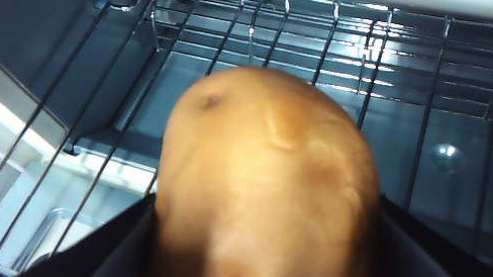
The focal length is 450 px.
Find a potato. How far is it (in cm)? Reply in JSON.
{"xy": [268, 203], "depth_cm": 9.6}
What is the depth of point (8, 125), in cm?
21.2
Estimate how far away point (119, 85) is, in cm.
25.9
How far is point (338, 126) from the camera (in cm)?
11.1
